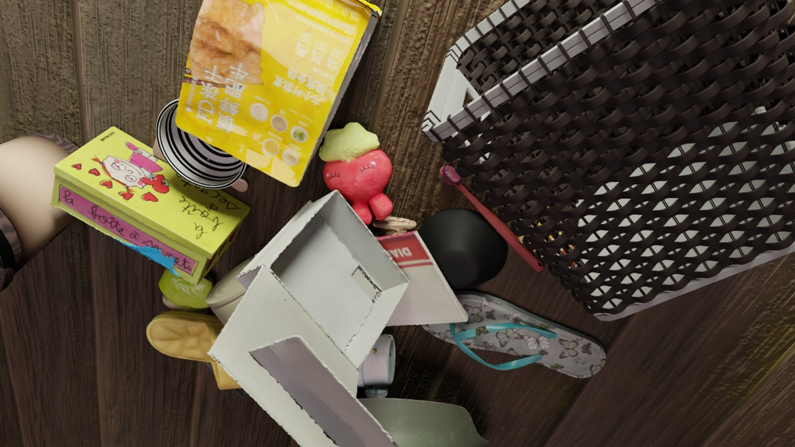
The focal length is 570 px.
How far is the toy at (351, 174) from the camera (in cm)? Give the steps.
Edges: (361, 125), (361, 220)
Actual size parallel to the image plane: about 12.0 cm
Size in pixels = 220 - 125 = 95 px
Depth = focal length * actual size / size in pixels = 570 * 12.0 / 95 = 72.0 cm
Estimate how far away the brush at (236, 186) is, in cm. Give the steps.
Edges: (152, 146), (247, 189)
Actual size parallel to the image plane: about 14.3 cm
Size in pixels = sqrt((247 - 152)^2 + (189 - 146)^2) = 104 px
Depth = focal length * actual size / size in pixels = 570 * 14.3 / 104 = 78.4 cm
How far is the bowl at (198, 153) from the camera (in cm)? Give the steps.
Edges: (161, 109), (247, 189)
Actual size parallel to the image plane: about 14.9 cm
Size in pixels = sqrt((247 - 161)^2 + (189 - 109)^2) = 117 px
Depth = focal length * actual size / size in pixels = 570 * 14.9 / 117 = 72.6 cm
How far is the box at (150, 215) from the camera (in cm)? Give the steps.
Edges: (66, 157), (227, 249)
Actual size parallel to the image plane: about 25.0 cm
Size in pixels = sqrt((227 - 66)^2 + (249 - 157)^2) = 185 px
Depth = focal length * actual size / size in pixels = 570 * 25.0 / 185 = 77.0 cm
